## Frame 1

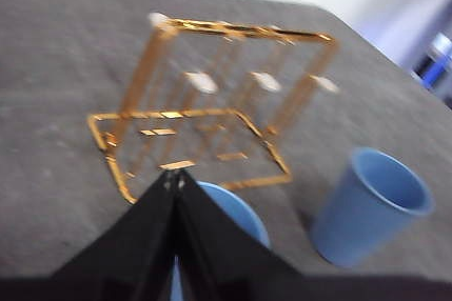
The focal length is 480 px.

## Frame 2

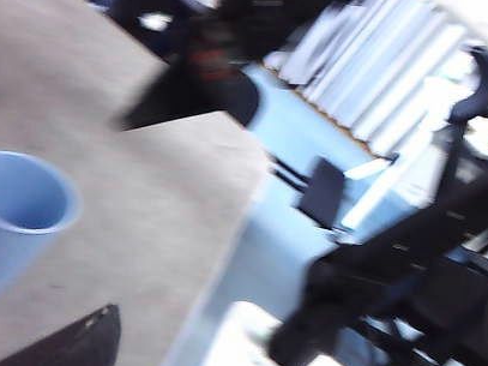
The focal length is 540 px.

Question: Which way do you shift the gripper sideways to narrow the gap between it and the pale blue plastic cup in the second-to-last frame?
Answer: right

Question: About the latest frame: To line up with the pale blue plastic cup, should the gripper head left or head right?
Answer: left

